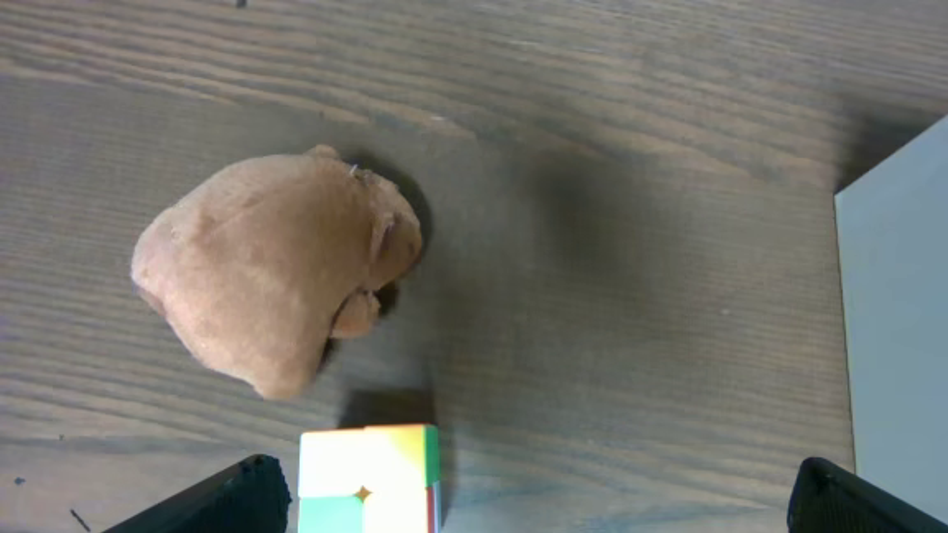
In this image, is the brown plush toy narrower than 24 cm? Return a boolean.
true
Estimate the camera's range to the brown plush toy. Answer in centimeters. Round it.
20 cm
